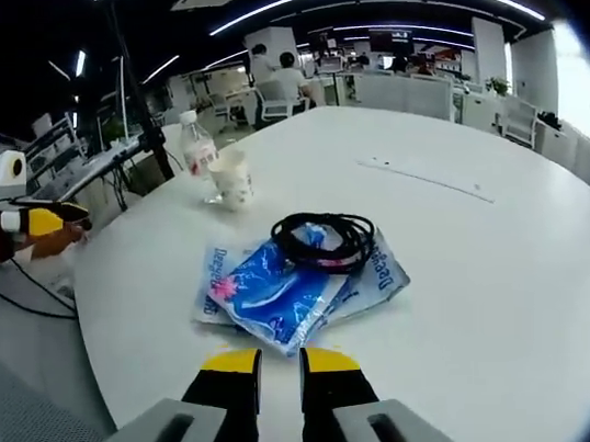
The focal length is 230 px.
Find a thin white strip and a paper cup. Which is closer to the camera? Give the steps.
Thin white strip: at (173, 58), depth ≈ 355.3 cm
Paper cup: at (230, 173), depth ≈ 32.6 cm
Depths: 32.6 < 355.3
Answer: paper cup
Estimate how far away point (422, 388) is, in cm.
13.3
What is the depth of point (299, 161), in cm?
48.5
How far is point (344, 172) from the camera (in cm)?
40.8
